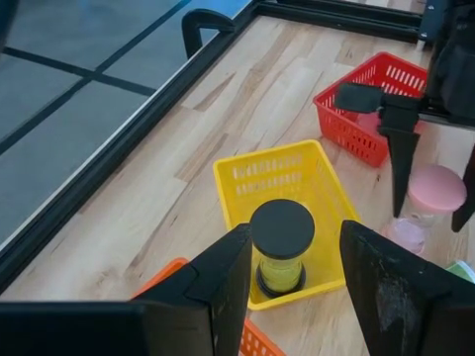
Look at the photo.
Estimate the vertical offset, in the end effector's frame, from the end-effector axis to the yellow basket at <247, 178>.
down by 5.9 cm

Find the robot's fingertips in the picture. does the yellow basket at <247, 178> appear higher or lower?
higher

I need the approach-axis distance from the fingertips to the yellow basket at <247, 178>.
roughly 22.8 cm

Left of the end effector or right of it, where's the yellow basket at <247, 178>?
left

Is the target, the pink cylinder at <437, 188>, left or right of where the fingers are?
right

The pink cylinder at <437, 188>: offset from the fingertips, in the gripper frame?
right by 11.9 cm, down by 3.4 cm, forward by 13.5 cm

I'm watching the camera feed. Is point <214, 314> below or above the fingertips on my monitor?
below

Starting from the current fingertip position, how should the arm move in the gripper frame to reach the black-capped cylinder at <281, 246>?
left by 0.3 cm, down by 6.0 cm, forward by 9.3 cm

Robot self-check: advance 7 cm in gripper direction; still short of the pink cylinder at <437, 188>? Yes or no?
yes

